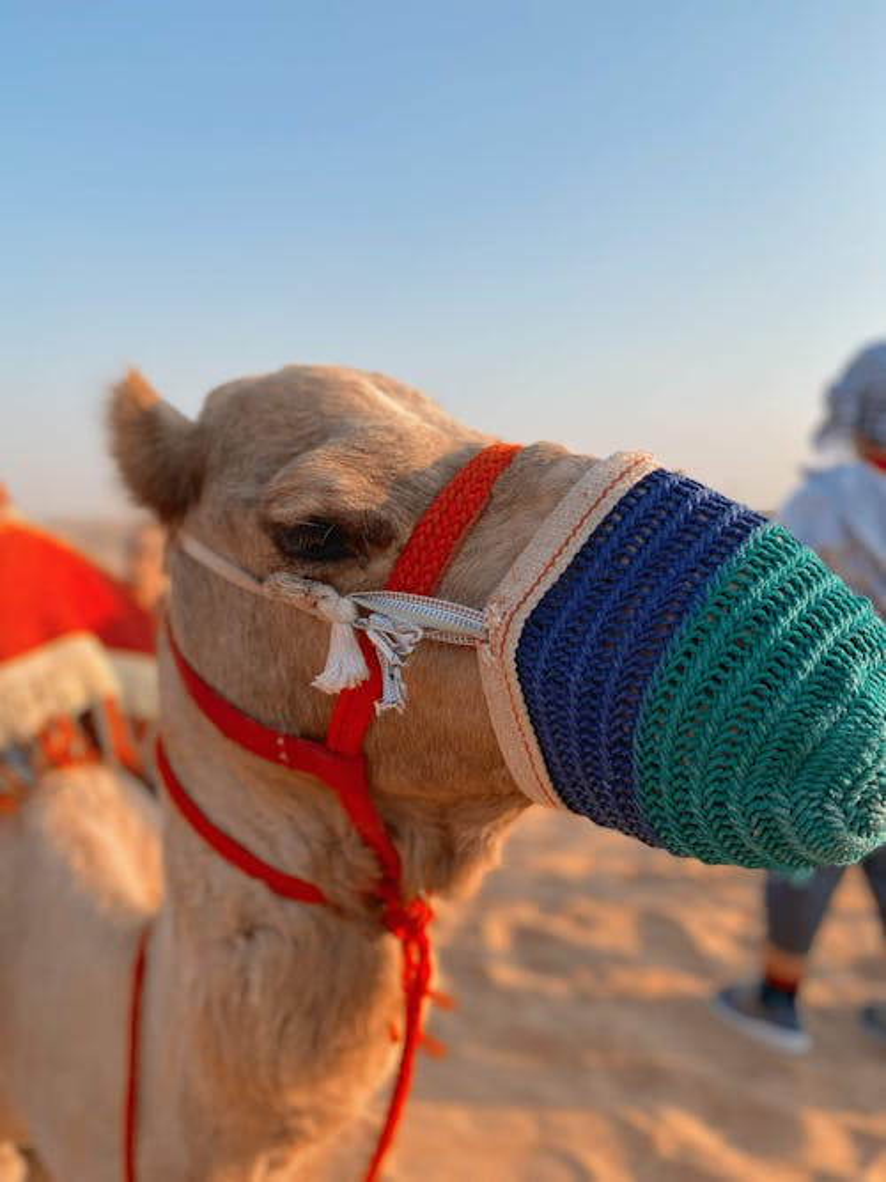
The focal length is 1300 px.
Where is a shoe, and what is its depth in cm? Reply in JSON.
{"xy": [762, 1018], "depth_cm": 312.8}
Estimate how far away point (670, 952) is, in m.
3.616
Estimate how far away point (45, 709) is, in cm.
219.4
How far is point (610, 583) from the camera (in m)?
1.199
